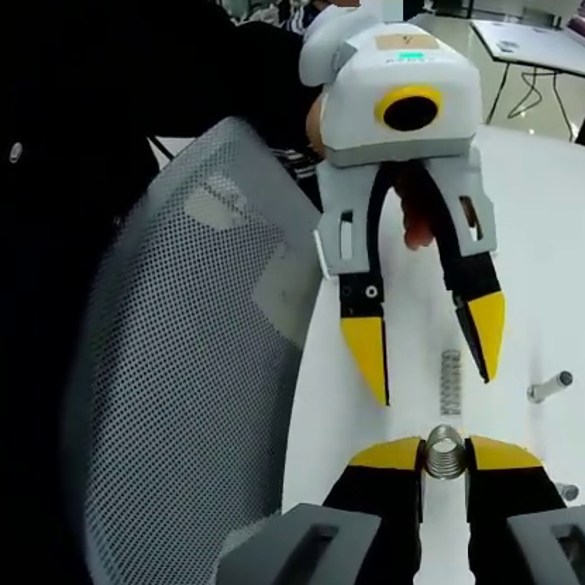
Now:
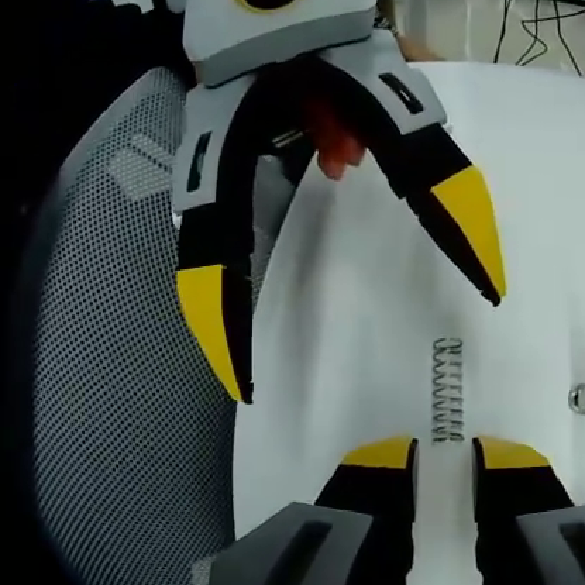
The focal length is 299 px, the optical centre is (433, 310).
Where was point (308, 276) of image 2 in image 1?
hidden
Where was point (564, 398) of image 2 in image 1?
[524, 393]
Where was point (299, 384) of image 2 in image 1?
[349, 375]
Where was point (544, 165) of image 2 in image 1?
[526, 231]
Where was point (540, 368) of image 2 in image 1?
[510, 373]
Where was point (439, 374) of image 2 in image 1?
[445, 373]
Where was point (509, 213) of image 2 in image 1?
[497, 268]
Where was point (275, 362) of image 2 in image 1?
[329, 360]
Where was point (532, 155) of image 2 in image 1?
[518, 222]
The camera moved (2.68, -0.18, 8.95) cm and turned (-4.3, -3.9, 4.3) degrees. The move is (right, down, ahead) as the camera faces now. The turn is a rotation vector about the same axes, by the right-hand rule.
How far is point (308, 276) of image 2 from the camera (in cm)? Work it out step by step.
Match in image 1: hidden, so can't triangulate
Depth by eye ≈ 18.4 cm
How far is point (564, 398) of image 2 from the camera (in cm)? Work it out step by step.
Match in image 1: (524, 393)
Lens distortion: too large to triangulate
Depth by eye ≈ 14.6 cm
